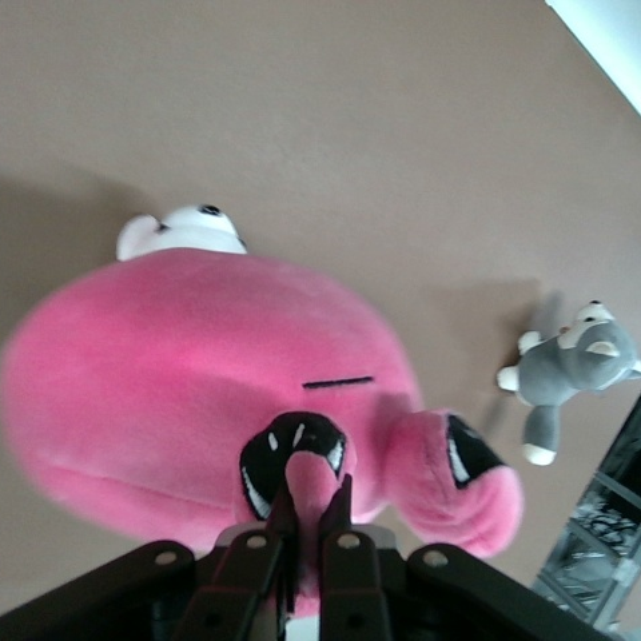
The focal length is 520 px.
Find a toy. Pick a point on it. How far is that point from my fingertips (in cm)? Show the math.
Where the fingertips would meet: at (314, 521), depth ~ 16.4 cm
Toy: at (187, 379), depth ~ 18.3 cm
Forward = object depth - fingertip depth = 18.3 - 16.4 = 1.9 cm
Right of the fingertips ~ -4.6 cm
Down from the fingertips ~ -4.3 cm
Straight-line distance = sqrt(forward**2 + right**2 + down**2) = sqrt(1.9**2 + (-4.6)**2 + (-4.3)**2) = 6.6 cm
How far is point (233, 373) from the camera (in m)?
0.18
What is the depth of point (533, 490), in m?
1.05
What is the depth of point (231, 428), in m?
0.18
